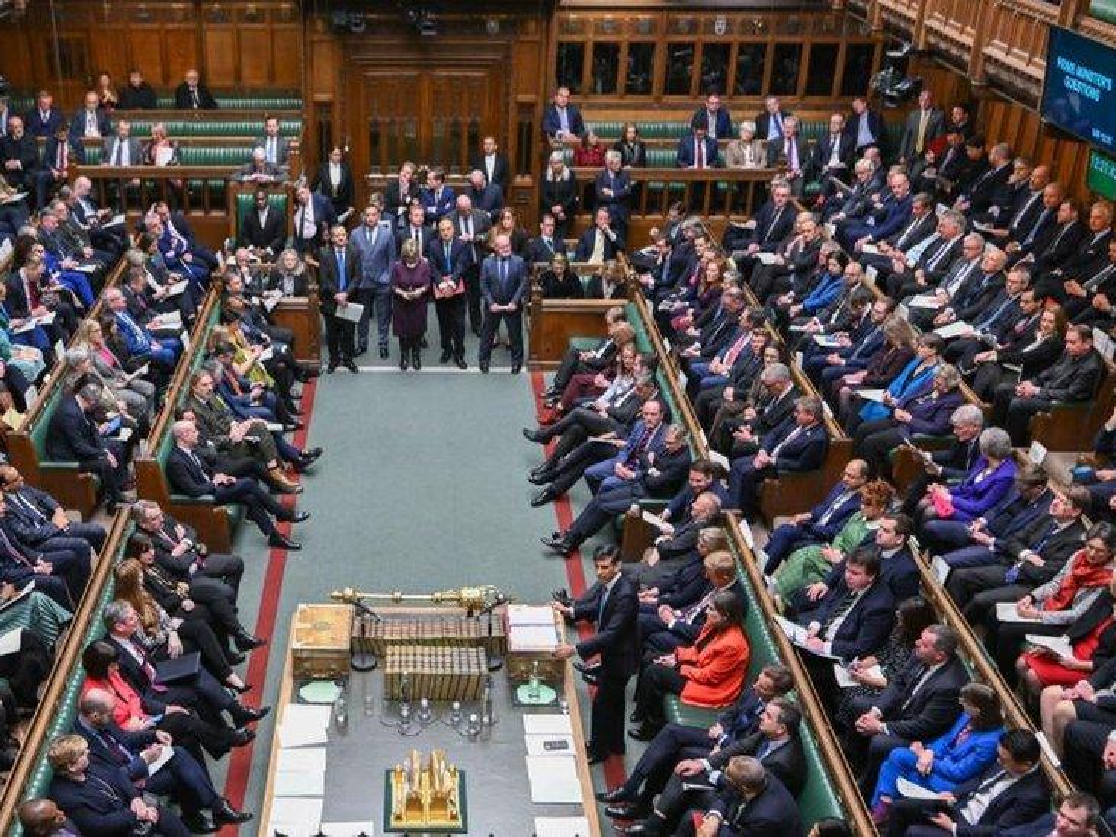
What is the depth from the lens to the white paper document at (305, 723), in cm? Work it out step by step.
Edges: (279, 725), (330, 725)
True size parallel to the image plane ~ 27.0 cm
Apparent size = 330 - 279 = 51 px
Focal length ~ 1230 px
Distance from the camera = focal length * true size / apparent size = 1230 * 27.0 / 51 = 651.2 cm
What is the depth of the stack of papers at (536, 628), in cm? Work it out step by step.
Edges: (504, 628), (561, 628)
True size parallel to the image plane ~ 32.1 cm
Apparent size = 561 - 504 = 57 px
Distance from the camera = focal length * true size / apparent size = 1230 * 32.1 / 57 = 692.7 cm
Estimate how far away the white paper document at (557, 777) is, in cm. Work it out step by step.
Edges: (527, 780), (579, 780)
True size parallel to the image plane ~ 26.3 cm
Apparent size = 579 - 527 = 52 px
Distance from the camera = focal length * true size / apparent size = 1230 * 26.3 / 52 = 622.1 cm
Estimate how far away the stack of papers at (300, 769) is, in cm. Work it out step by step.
Edges: (276, 771), (326, 771)
True size parallel to the image plane ~ 25.3 cm
Apparent size = 326 - 276 = 50 px
Distance from the camera = focal length * true size / apparent size = 1230 * 25.3 / 50 = 622.4 cm
